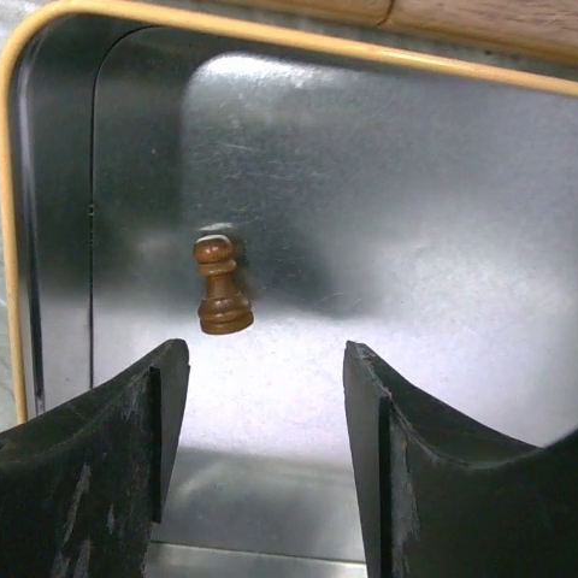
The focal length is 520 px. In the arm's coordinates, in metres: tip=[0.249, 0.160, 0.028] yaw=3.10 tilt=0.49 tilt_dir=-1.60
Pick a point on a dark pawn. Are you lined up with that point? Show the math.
Dark pawn: pixel (223, 287)
Going straight down, the gripper lands at: (268, 320)
Error right in the picture ≈ -0.013 m
Error up in the picture ≈ 0.014 m
Picture right, in the arm's axes = (cos(yaw), sin(yaw)) = (cos(3.10), sin(3.10)) = (-0.999, 0.042)
Picture up, in the arm's axes = (-sin(yaw), cos(yaw)) = (-0.042, -0.999)
Move = error right * picture right + error up * picture up = -0.013 * (-0.999, 0.042) + 0.014 * (-0.042, -0.999) = (0.012, -0.015) m
Goal = tip + move = (0.249, 0.160) + (0.012, -0.015) = (0.261, 0.145) m
Length of the move = sqrt(0.012^2 + (-0.015)^2) = 0.019 m
Lined up (within 0.02 m)? 0.019 < 0.02, so yes
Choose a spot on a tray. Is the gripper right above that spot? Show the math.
Tray: pixel (11, 241)
Going straight down, the gripper lands at: (268, 320)
Error right in the picture ≈ -0.047 m
Error up in the picture ≈ 0.043 m
Picture right, in the arm's axes = (cos(yaw), sin(yaw)) = (cos(3.10), sin(3.10)) = (-0.999, 0.042)
Picture up, in the arm's axes = (-sin(yaw), cos(yaw)) = (-0.042, -0.999)
Move = error right * picture right + error up * picture up = -0.047 * (-0.999, 0.042) + 0.043 * (-0.042, -0.999) = (0.045, -0.045) m
Goal = tip + move = (0.249, 0.160) + (0.045, -0.045) = (0.294, 0.115) m
Length of the move = sqrt(0.045^2 + (-0.045)^2) = 0.064 m
Lined up (within 0.02 m)? 0.064 >= 0.02, so no
